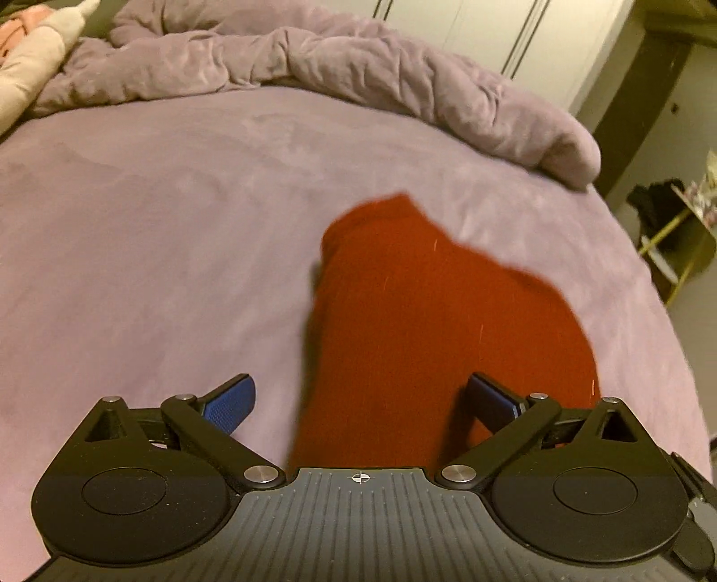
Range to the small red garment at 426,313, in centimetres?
18.7 cm

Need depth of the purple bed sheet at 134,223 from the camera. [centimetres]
28.0 cm

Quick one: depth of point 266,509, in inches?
2.0 in

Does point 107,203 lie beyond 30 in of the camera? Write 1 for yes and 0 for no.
0

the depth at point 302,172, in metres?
0.416 m

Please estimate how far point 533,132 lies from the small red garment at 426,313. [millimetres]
698 mm

